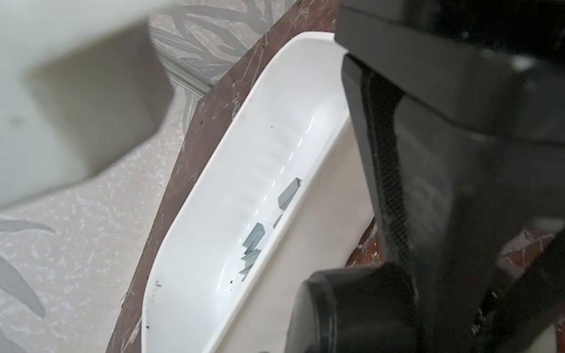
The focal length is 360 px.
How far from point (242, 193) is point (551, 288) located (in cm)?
29.4

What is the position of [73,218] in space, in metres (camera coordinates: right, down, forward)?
(-0.330, 0.062, 0.654)

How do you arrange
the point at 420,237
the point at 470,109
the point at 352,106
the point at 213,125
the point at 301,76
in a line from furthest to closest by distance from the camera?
the point at 213,125 → the point at 301,76 → the point at 352,106 → the point at 420,237 → the point at 470,109

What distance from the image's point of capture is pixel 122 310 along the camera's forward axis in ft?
1.96

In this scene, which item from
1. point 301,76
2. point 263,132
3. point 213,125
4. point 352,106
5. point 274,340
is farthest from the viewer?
point 213,125

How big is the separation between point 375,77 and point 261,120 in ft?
0.86

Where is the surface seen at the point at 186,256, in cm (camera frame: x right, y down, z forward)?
(-8.3, 6.7, 35.0)

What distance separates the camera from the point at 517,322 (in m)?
0.08

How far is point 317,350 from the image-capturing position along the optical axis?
0.276 feet

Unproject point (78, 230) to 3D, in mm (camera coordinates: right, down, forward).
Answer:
(-322, 79, 651)

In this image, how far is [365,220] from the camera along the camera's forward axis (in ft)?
0.73

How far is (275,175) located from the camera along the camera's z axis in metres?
0.35

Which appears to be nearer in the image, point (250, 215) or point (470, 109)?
point (470, 109)

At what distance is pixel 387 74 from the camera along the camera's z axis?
0.06 meters

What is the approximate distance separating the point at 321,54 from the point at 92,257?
540mm

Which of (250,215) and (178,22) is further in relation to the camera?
(178,22)

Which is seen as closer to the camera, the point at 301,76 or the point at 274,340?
the point at 274,340

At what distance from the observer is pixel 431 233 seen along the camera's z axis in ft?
0.19

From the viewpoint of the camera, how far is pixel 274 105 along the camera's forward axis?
33.2 centimetres

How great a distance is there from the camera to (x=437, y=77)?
47 mm

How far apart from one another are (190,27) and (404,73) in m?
0.76

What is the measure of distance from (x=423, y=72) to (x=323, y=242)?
0.17 m

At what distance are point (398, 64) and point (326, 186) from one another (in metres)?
0.14
